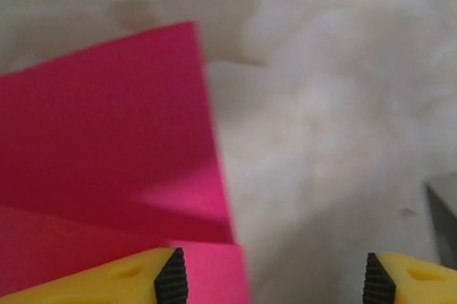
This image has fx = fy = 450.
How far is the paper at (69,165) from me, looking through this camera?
0.094 metres.
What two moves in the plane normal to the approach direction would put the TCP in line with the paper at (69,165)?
Left by 0.044 metres, then up by 0.020 metres.
